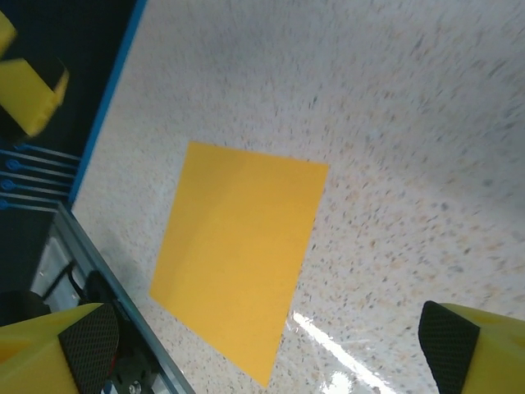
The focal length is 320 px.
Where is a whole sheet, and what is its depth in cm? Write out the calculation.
Position in the image: (243, 272)
Endpoints: (208, 342), (259, 153)
Size in pixels = √((259 - 208)² + (342 - 153)²) = 196 px
Actual size ≈ 18.9 cm
Depth = focal length × actual size / size in pixels = 320 × 18.9 / 196 = 30.9 cm
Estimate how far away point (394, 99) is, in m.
0.232
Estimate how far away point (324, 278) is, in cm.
24.5
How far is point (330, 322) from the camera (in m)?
0.236
